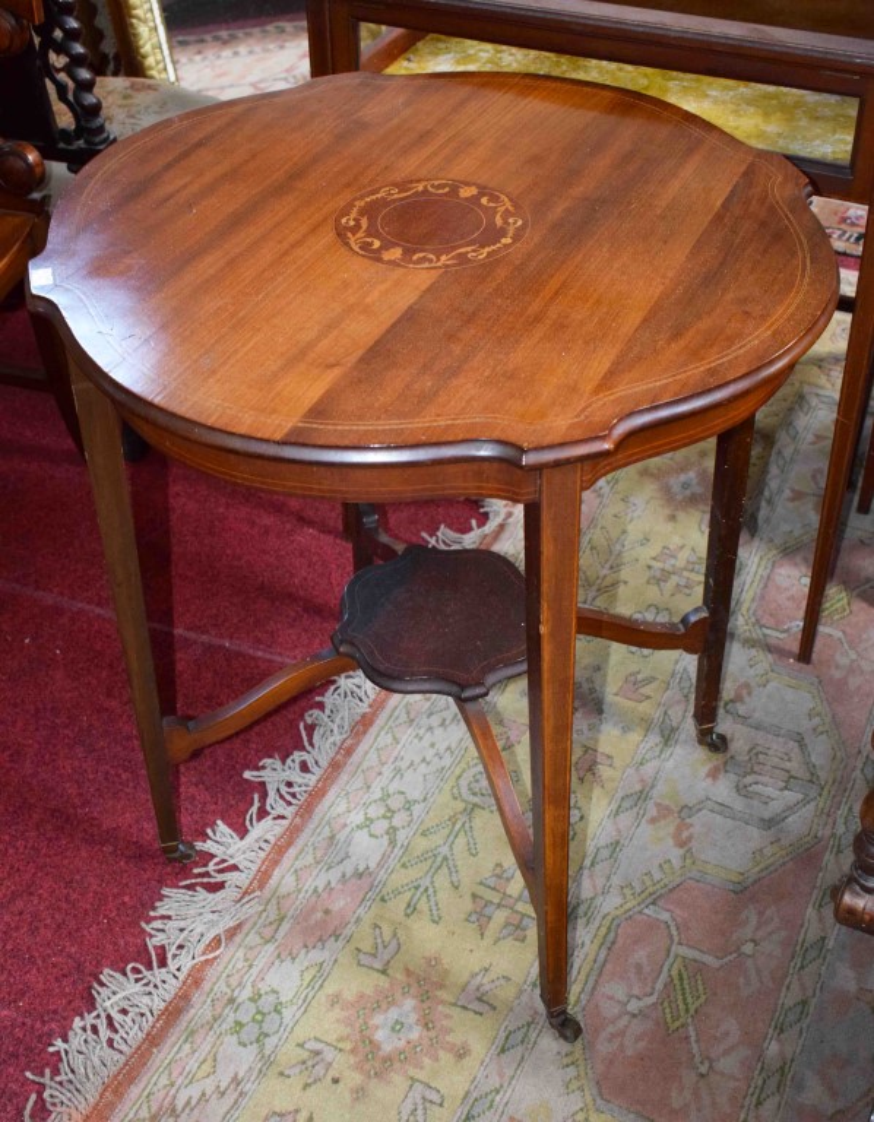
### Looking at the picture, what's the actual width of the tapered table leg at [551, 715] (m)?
To fit around the tapered table leg at [551, 715], the fingers should spread 0.03 m.

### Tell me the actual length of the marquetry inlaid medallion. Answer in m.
The maximum extent of the marquetry inlaid medallion is roughly 0.19 m.

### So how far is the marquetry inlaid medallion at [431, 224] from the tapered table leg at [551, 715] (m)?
Straight-line distance, the marquetry inlaid medallion at [431, 224] to the tapered table leg at [551, 715]: 0.51 m.

